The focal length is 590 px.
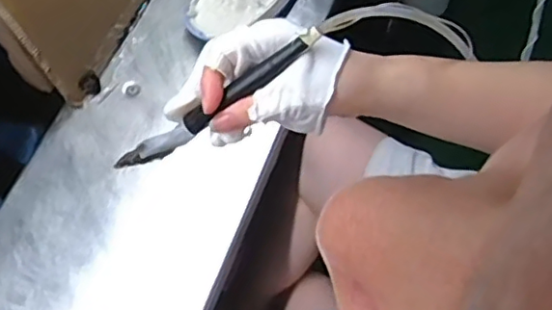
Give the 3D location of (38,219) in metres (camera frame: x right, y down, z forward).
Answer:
(-0.244, 0.065, 0.629)

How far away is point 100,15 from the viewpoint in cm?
67.7

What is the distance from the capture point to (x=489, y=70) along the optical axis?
414 millimetres

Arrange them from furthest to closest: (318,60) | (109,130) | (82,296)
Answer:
(109,130) → (82,296) → (318,60)

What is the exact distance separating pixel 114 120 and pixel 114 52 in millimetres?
85

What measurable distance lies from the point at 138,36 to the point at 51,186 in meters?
0.204

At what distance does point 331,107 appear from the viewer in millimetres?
389

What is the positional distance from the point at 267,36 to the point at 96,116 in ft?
1.134

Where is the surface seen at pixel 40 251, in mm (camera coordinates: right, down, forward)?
(-236, 96, 614)

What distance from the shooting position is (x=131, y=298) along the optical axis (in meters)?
0.602

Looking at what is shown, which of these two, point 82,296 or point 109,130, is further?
point 109,130

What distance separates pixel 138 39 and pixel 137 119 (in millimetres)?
107

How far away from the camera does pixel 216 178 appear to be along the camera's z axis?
2.037ft

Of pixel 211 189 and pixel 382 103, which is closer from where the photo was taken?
pixel 382 103

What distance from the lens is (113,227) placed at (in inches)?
24.47

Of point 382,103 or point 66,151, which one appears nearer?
point 382,103

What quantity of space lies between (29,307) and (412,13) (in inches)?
17.86

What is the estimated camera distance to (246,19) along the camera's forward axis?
0.703 meters

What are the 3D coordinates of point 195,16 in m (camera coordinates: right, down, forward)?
(-0.096, -0.165, 0.703)

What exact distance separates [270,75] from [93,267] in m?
0.330

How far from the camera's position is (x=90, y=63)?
2.214ft

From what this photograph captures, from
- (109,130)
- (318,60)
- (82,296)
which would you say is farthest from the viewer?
(109,130)

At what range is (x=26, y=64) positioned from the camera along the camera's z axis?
60.1 centimetres
